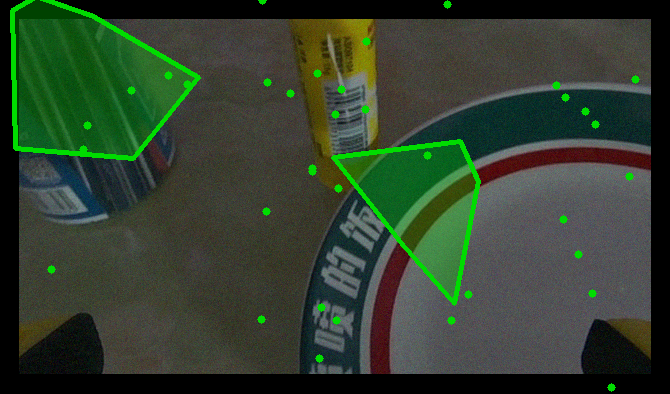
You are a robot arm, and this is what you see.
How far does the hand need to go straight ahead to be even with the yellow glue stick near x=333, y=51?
Approximately 3.1 in.

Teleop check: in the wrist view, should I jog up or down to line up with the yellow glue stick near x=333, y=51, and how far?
1.0 in up in the tool frame.

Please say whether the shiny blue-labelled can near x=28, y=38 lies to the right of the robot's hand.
no

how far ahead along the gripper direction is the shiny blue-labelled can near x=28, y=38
About 3.0 in.

